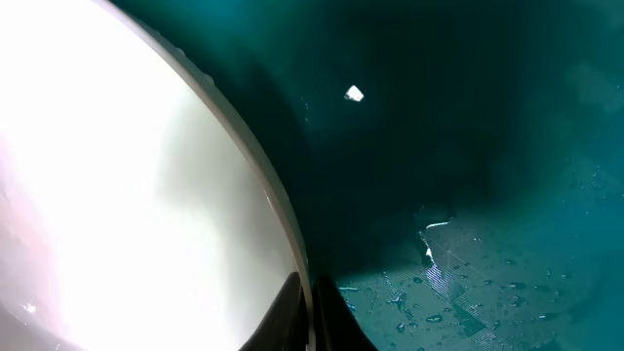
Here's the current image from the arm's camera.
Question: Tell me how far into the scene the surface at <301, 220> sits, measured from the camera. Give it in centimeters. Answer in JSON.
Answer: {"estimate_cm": 9.3}

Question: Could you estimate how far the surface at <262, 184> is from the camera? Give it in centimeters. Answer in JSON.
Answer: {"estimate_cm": 8.7}

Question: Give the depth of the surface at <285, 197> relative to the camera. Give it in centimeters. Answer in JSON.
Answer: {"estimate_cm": 9.0}

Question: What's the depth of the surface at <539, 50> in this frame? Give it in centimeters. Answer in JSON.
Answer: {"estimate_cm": 6.2}

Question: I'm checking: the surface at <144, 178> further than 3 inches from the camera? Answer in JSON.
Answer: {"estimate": true}

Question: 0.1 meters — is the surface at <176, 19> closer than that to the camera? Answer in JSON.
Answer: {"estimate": true}

